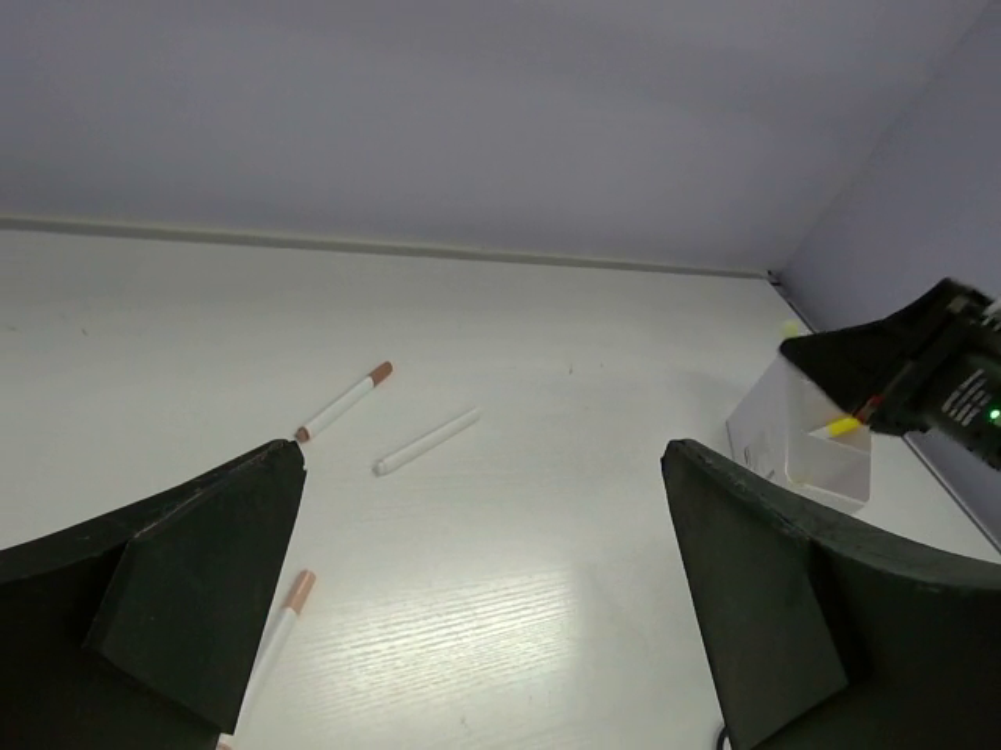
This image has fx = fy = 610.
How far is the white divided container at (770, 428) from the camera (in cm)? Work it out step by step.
Real size ≈ 15.1 cm
Edge pixels: (745, 399), (868, 495)
Size in pixels = √((868 − 745)² + (495 − 399)²) = 156 px
Depth = focal length × real size / size in pixels = 610 × 15.1 / 156 = 59.0 cm
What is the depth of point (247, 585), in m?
0.12
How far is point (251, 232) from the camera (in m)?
0.70
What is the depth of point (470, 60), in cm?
63.1
